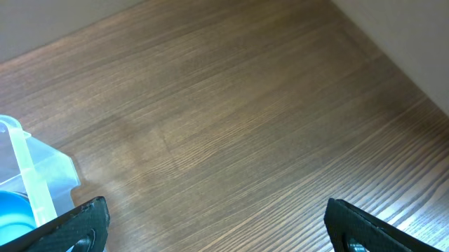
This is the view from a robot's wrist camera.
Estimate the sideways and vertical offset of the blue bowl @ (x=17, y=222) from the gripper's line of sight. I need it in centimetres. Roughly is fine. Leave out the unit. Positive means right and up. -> [-29, -19]
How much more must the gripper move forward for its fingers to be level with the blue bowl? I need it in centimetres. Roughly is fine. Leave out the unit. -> 16
